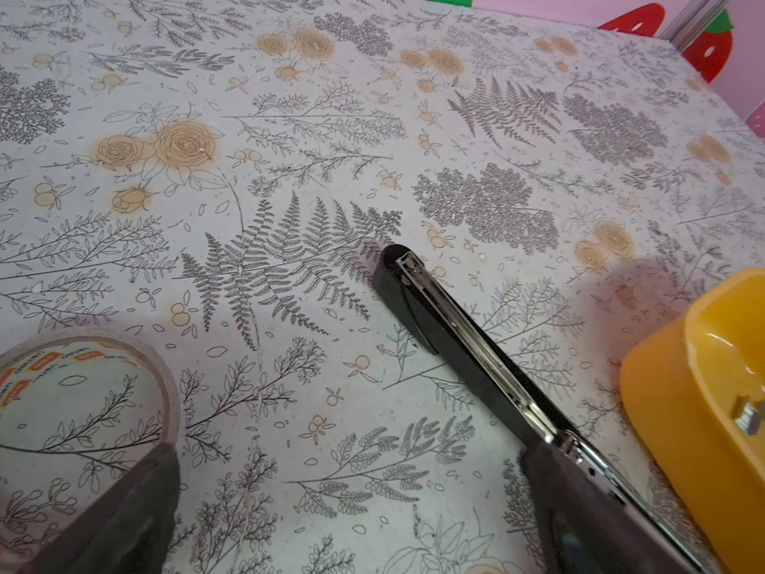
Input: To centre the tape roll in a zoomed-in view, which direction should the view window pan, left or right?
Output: Left.
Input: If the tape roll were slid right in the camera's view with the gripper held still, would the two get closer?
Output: Yes.
